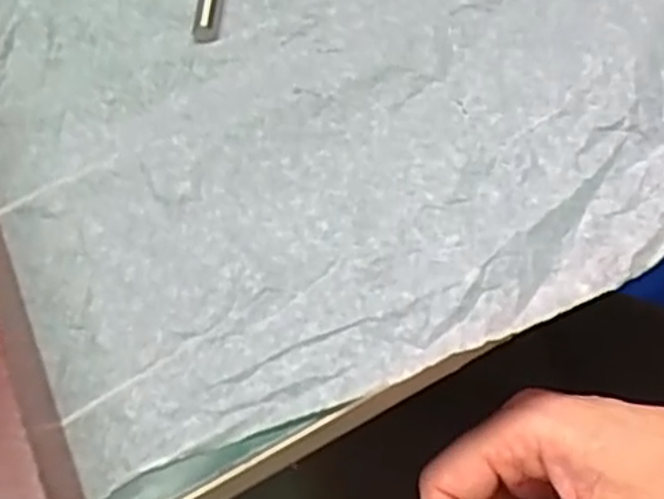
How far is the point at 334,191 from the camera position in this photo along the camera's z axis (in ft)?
0.779

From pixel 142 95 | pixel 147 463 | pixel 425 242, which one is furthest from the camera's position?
pixel 142 95

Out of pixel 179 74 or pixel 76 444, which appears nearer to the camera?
pixel 76 444

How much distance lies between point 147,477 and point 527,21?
0.611 ft

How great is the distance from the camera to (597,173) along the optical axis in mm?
230

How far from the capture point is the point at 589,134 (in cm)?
23.7

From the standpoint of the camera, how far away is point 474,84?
0.252 metres

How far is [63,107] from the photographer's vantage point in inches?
9.84

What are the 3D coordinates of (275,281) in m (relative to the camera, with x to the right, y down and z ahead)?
(-0.015, 0.009, 0.223)

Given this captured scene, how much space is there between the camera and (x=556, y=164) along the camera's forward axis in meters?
0.236

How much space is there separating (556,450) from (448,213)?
0.256ft

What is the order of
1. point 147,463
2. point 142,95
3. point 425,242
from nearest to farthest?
point 147,463 < point 425,242 < point 142,95

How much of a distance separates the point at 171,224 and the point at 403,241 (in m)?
0.067

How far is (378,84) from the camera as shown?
0.254 meters

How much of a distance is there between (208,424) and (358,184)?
3.23 inches

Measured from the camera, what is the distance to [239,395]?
0.681 feet

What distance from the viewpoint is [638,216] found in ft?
0.749

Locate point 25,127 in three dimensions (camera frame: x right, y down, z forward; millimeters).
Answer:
(-95, -38, 250)

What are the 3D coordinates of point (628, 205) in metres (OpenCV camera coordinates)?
(0.085, -0.013, 0.230)

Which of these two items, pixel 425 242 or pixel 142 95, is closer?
pixel 425 242

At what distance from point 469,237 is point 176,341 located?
85mm

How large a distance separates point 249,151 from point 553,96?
0.095 metres
